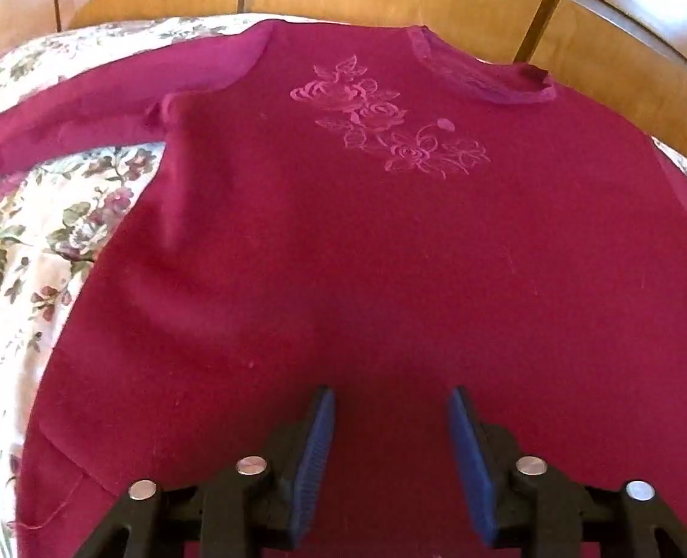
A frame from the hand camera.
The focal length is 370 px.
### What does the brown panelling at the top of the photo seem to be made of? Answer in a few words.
Varnished wood

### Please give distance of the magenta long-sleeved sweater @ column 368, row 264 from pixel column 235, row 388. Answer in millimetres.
72

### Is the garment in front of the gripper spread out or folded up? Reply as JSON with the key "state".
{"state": "spread out"}

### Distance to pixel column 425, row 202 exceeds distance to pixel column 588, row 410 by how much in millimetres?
53

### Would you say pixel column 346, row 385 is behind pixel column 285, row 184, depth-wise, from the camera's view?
no

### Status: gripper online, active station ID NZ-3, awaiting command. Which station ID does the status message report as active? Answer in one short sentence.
The active station ID is NZ-3.

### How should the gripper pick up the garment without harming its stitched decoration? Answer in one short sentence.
Grasp a fold of plain fabric gently and avoid pulling on the embroidery.

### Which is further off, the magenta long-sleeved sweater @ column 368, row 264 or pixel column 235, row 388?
magenta long-sleeved sweater @ column 368, row 264

